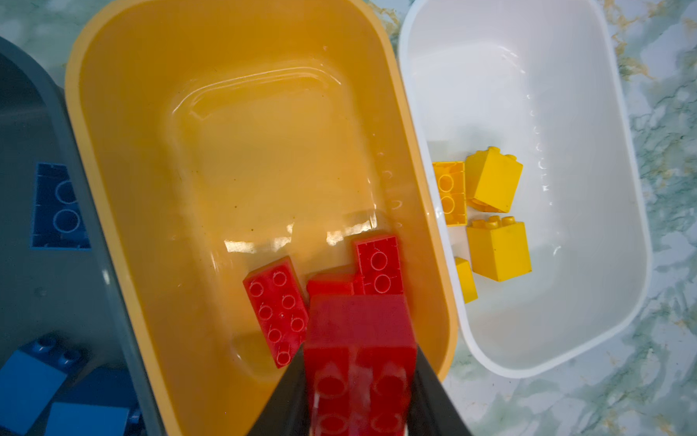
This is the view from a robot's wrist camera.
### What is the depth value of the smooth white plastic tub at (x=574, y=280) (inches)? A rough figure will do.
9 inches

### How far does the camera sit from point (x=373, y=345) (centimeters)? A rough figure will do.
7 centimeters

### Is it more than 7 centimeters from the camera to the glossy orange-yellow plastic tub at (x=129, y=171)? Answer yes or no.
yes

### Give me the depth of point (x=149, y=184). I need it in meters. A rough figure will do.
0.16 meters

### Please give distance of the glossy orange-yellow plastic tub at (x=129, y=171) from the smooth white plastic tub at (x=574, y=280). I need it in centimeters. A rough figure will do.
34 centimeters

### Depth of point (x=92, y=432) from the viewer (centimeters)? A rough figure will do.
16 centimeters

